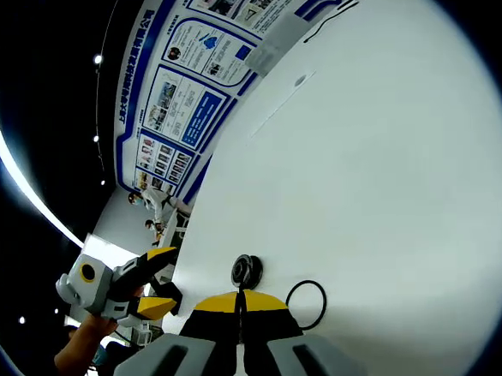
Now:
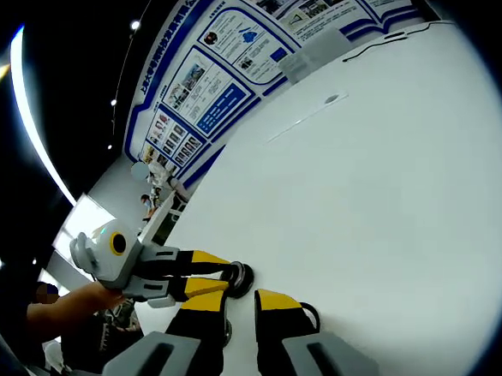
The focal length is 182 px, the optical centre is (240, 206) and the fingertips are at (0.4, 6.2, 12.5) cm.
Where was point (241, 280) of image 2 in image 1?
[249, 273]
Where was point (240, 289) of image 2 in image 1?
[250, 283]
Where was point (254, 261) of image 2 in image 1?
[262, 253]
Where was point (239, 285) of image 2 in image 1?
[248, 278]
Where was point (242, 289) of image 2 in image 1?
[252, 281]
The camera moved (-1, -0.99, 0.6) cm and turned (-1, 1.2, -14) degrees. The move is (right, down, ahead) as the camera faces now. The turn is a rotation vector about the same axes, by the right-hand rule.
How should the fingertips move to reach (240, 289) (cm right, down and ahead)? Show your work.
In image 1: (250, 283)
Lens distortion: too large to triangulate
Depth by eye ≈ 18.4 cm
Right of the camera ≈ -0.1 cm
Down from the camera ≈ 9.1 cm
From the fingertips = (right, down, depth) - fingertips = (-0.1, 9.1, 18.4) - (0.4, 6.2, 12.5) = (-0.5, 2.9, 5.9) cm
Is that point where the fingertips would close? no
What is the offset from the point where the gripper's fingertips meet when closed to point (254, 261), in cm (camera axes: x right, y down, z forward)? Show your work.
In image 1: (262, 253)
Lens distortion: small
Corrected for the turn = (262, 253) rotated by (1, -1.2, 14) degrees = (247, 253)
Parallax in y = 253 - 261 = -8 px, too small to triangulate
Depth by eye ≈ 21.3 cm
Right of the camera ≈ 1.7 cm
Down from the camera ≈ 6.7 cm
From the fingertips = (right, down, depth) - fingertips = (1.7, 6.7, 21.3) - (0.4, 6.2, 12.5) = (1.3, 0.5, 8.8) cm
Is that point where the fingertips would close? no
